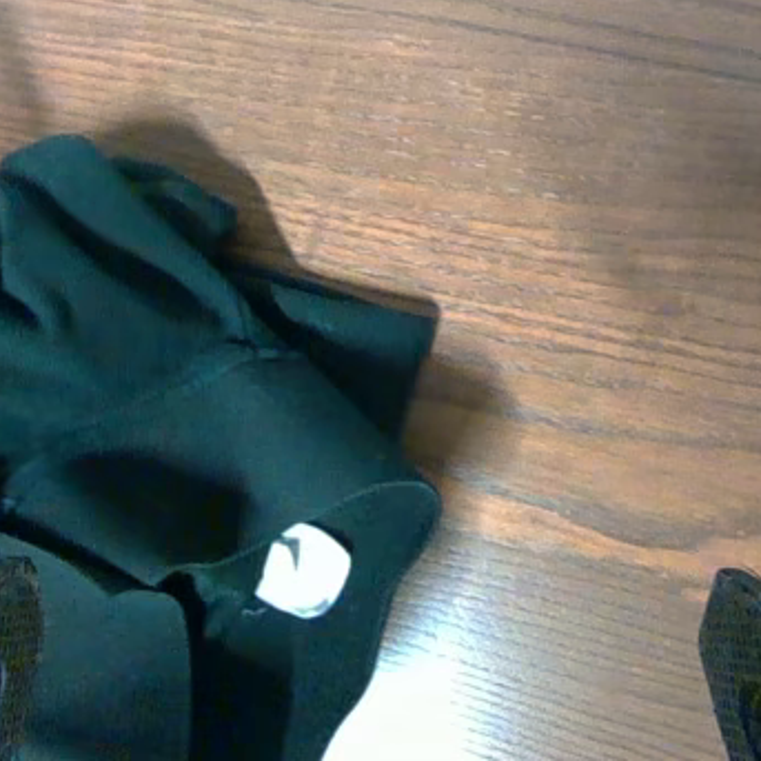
Q: Hey, how wide's the small white tag @ (x=307, y=560)?
A: 29 millimetres, roughly.
Q: What's the depth to the small white tag @ (x=307, y=560)?
A: Close to 262 millimetres.
Q: Depth estimate for the black fabric @ (x=145, y=396), please.
A: The depth is 274 millimetres.
